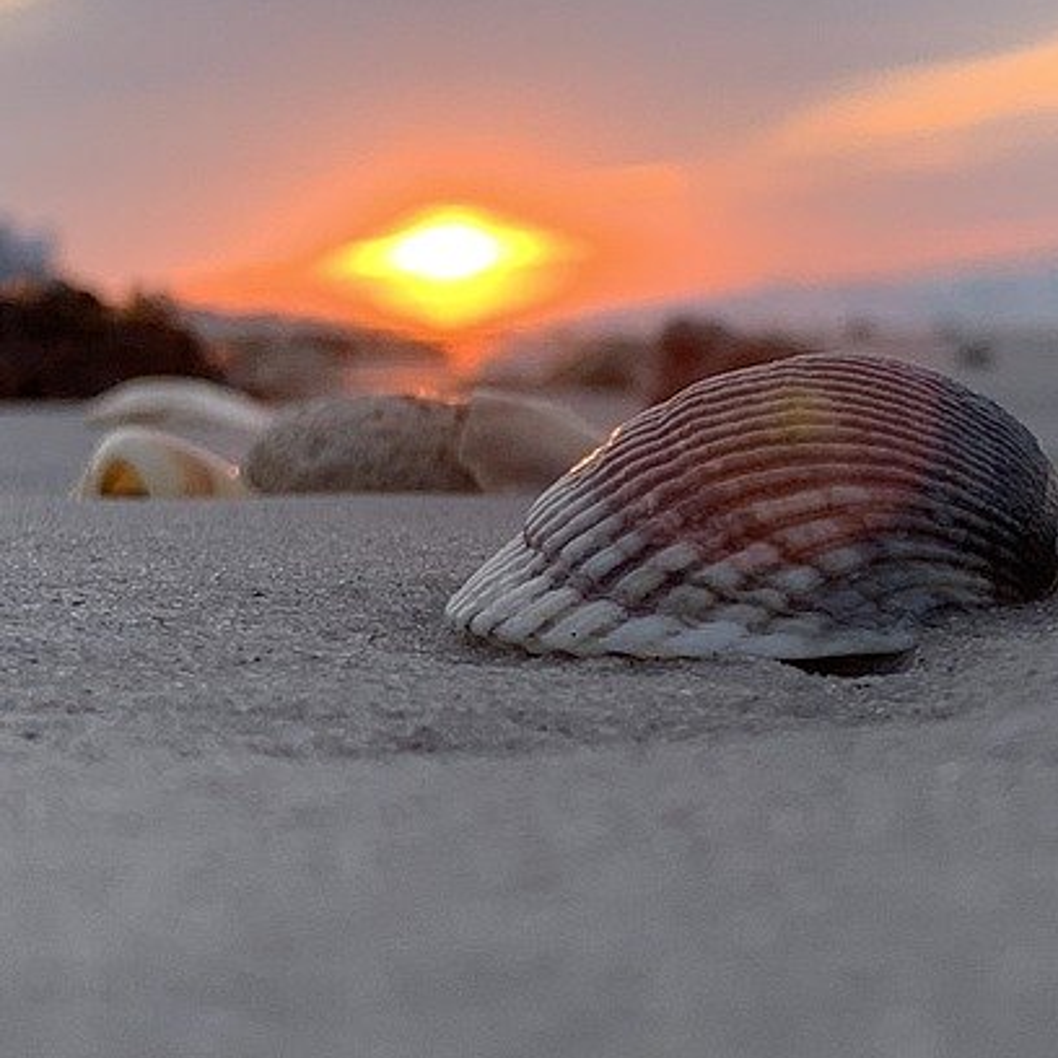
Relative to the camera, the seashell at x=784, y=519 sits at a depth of twenty-three centimetres.
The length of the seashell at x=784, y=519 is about four centimetres.
